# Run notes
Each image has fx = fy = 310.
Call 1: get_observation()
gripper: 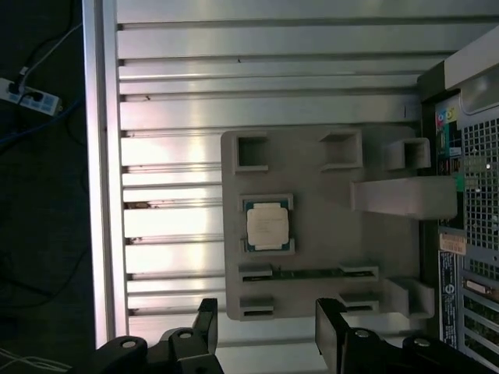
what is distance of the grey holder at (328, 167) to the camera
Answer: Around 30.9 centimetres
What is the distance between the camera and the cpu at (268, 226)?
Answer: Around 32.3 centimetres
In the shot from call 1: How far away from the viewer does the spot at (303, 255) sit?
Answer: Around 33.8 centimetres
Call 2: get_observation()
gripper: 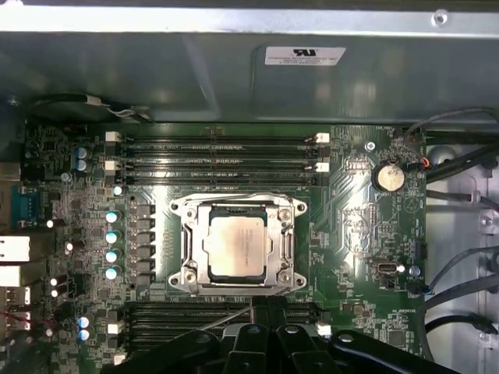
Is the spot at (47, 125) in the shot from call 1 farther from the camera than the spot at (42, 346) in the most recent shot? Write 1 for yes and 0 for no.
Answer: 1
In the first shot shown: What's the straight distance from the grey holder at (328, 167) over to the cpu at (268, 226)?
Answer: Around 8.6 centimetres
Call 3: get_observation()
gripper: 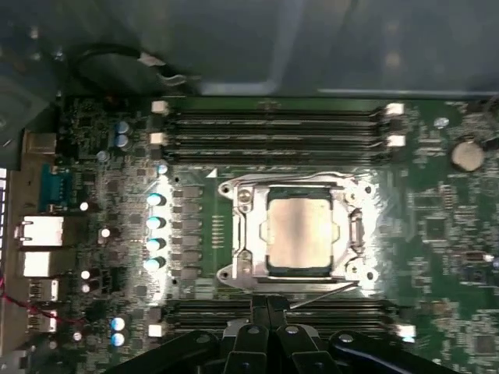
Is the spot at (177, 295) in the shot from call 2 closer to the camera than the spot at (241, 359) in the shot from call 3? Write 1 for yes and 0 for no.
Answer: 0
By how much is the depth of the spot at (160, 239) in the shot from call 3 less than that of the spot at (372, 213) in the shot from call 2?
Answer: 3.6 centimetres
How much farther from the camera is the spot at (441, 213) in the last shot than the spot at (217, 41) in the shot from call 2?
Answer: 9.4 centimetres
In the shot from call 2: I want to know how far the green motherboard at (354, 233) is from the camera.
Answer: Around 23.6 centimetres
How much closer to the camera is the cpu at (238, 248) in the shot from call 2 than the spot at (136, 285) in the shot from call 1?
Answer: 11.5 centimetres
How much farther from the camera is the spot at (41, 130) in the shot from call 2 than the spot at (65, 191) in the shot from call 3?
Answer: 3.1 centimetres
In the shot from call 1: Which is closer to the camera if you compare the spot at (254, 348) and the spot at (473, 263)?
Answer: The spot at (473, 263)
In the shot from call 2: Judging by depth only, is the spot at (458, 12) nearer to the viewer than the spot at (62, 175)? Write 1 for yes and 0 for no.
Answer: 1
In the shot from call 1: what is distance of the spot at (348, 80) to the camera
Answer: Around 34.7 centimetres
